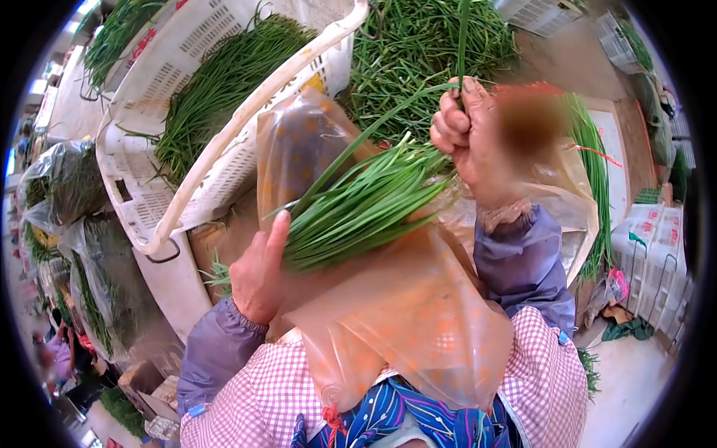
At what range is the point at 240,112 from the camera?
28.9cm

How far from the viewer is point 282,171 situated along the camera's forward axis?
25.0 cm

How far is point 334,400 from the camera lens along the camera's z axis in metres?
0.141

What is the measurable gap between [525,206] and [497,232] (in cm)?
5.1

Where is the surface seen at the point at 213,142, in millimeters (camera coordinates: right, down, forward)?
(-220, -133, 296)

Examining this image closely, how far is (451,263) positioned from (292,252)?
16.7 cm

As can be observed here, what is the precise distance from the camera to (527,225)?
19.9cm

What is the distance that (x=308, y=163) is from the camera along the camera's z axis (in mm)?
249

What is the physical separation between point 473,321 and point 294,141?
247 mm

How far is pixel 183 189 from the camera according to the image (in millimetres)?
307

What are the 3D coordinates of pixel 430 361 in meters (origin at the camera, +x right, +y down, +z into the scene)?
(0.064, 0.109, 0.155)

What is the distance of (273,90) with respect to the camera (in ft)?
0.961

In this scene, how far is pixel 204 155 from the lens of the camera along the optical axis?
0.300 metres

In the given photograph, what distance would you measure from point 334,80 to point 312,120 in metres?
0.348

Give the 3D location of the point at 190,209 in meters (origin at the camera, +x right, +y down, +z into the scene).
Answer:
(-0.354, -0.037, 0.411)

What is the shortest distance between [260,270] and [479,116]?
28.0 cm

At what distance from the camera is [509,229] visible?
0.686ft
